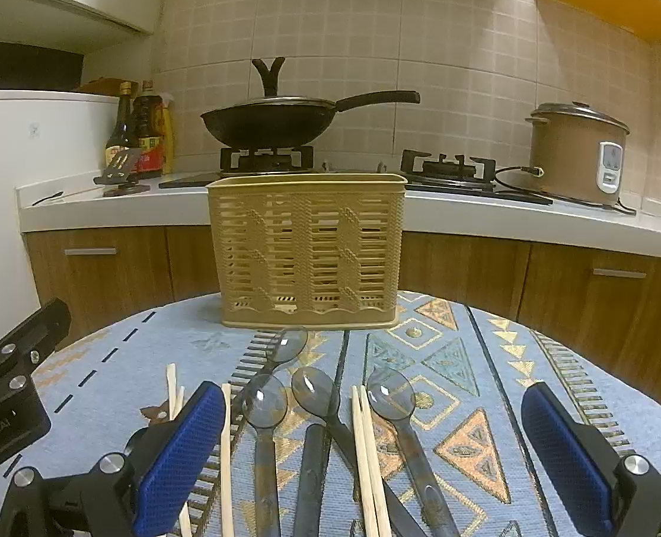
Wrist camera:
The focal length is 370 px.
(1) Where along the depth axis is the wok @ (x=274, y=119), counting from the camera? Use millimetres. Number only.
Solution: 683
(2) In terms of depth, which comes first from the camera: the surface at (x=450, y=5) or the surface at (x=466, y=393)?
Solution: surface at (x=466, y=393)
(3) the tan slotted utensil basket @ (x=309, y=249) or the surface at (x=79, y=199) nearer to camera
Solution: tan slotted utensil basket @ (x=309, y=249)
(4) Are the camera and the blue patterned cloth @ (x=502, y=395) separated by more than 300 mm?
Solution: no
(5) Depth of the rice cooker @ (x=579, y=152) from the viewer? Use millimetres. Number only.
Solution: 669
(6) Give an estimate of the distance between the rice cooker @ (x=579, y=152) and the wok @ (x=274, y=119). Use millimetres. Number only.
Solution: 680
